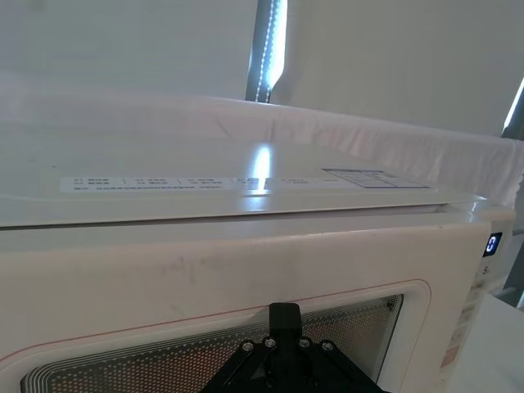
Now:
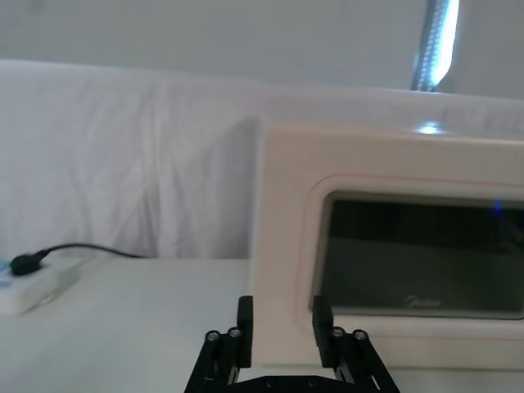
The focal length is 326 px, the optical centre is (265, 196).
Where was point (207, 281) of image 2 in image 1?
out of view
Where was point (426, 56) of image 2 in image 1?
[263, 58]
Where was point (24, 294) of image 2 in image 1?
out of view
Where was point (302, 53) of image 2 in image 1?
[111, 37]
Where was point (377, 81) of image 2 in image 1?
[210, 80]
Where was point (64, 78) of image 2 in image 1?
out of view
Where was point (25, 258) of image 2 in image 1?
out of view
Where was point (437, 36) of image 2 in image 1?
[272, 37]
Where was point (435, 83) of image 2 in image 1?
[271, 86]
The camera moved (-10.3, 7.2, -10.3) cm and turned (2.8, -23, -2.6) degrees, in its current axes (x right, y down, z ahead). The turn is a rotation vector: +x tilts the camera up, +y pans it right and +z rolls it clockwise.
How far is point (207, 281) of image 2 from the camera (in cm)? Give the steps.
Match in image 1: out of view, so can't triangulate
Depth by eye ~ 48.7 cm
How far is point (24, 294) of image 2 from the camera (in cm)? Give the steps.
Match in image 1: out of view, so can't triangulate
Depth by eye ~ 38.2 cm
